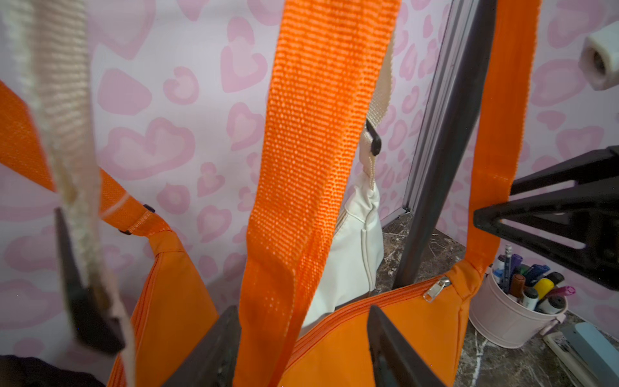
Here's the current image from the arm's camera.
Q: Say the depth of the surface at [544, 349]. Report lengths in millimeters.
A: The camera is 384mm from the surface at [544, 349].
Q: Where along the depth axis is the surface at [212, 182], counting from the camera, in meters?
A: 0.326m from the camera.
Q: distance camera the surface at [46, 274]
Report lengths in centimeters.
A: It's roughly 26.0cm from the lens.
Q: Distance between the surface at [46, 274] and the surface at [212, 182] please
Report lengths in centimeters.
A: About 21.4cm.
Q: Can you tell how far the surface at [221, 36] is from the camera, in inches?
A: It's about 10.2in away.
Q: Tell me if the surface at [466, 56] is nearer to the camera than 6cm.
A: no
